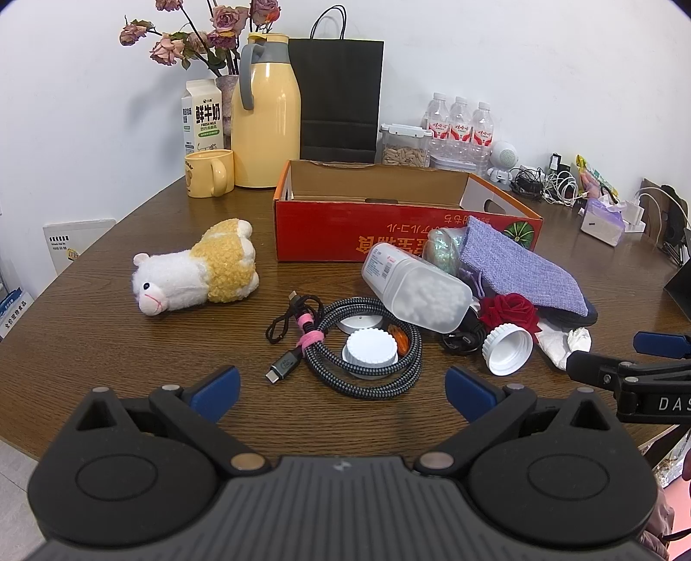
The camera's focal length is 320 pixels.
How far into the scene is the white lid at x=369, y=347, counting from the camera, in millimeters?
228 mm

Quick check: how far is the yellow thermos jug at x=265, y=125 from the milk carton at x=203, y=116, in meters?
0.173 m

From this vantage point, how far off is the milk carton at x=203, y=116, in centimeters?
56.5 cm

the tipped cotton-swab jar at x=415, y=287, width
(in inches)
1.9 in

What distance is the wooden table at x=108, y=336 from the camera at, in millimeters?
231 mm

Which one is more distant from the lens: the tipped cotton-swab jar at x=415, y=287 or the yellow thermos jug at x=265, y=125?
the yellow thermos jug

